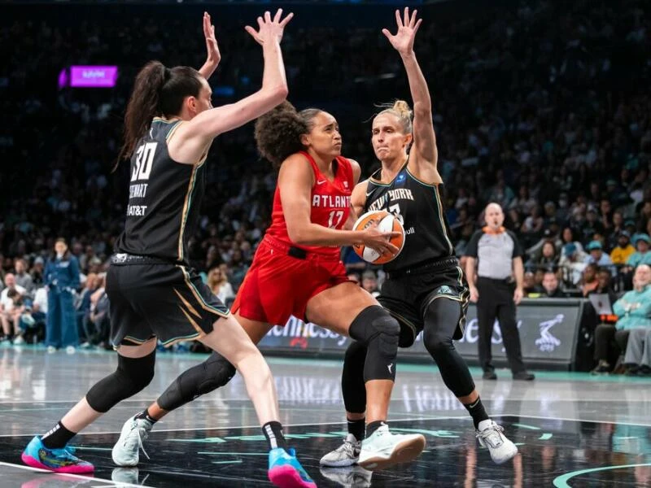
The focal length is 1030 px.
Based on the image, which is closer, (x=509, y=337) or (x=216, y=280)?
(x=509, y=337)

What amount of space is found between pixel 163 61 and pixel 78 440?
2538 centimetres

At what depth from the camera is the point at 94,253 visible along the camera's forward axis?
25.0m

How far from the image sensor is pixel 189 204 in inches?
205

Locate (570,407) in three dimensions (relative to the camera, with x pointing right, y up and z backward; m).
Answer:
(2.27, -1.52, -9.59)

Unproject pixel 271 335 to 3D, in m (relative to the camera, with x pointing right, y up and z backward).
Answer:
(-0.96, -1.63, -18.39)

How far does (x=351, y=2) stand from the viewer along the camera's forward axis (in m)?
29.1

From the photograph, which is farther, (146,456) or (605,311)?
(605,311)

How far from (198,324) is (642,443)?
3496mm

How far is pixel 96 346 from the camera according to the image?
2116 centimetres

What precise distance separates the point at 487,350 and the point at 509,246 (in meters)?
1.37

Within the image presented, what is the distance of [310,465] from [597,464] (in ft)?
5.48

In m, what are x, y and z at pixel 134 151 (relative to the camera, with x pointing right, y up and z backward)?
(-1.00, 0.49, -5.43)

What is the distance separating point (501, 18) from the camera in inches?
1094

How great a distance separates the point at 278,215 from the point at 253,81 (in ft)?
85.1

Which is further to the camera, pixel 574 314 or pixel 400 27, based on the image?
pixel 574 314

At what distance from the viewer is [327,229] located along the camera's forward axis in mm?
5566

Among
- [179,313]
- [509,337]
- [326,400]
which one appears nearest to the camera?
[179,313]

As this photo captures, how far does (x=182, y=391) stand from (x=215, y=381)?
0.20 meters

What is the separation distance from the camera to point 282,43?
3141cm

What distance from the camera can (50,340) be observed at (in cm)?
1980

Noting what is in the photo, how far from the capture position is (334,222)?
19.4 ft

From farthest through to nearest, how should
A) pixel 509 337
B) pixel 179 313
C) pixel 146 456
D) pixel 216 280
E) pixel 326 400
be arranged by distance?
pixel 216 280
pixel 509 337
pixel 326 400
pixel 146 456
pixel 179 313
